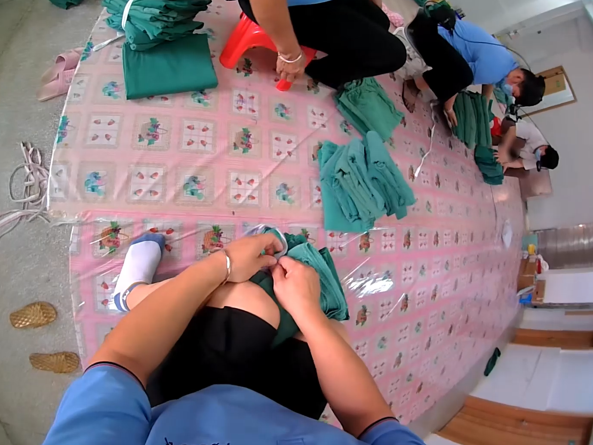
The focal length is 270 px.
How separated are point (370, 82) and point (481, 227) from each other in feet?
5.382

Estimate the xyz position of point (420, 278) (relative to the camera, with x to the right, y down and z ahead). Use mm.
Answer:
(655, 289, 1249)

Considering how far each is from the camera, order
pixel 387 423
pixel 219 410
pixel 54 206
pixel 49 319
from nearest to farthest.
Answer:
1. pixel 219 410
2. pixel 387 423
3. pixel 54 206
4. pixel 49 319

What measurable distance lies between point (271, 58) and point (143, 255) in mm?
839

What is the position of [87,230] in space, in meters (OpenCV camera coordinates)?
(-0.550, 0.026, 0.539)

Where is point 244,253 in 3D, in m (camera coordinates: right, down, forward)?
(-0.080, 0.049, 0.404)

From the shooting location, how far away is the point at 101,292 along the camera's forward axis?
54.7cm

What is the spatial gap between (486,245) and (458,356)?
3.265ft

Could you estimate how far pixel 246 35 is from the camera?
2.205 feet

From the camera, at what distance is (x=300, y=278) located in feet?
1.378

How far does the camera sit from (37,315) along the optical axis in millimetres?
562

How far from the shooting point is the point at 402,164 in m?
1.218

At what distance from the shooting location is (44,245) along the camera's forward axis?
2.053 ft

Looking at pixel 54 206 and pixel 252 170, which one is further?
pixel 252 170

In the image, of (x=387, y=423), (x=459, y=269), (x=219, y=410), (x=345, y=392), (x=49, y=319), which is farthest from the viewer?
(x=459, y=269)

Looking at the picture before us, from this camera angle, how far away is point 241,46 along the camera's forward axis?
0.708 m

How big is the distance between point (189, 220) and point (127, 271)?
226 millimetres

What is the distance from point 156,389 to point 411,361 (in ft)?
4.382

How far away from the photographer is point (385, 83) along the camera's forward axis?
1.251m

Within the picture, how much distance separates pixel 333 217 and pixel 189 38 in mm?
801

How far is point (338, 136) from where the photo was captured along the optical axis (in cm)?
101.2

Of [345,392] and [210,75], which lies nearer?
[345,392]

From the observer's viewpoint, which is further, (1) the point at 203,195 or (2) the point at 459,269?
(2) the point at 459,269
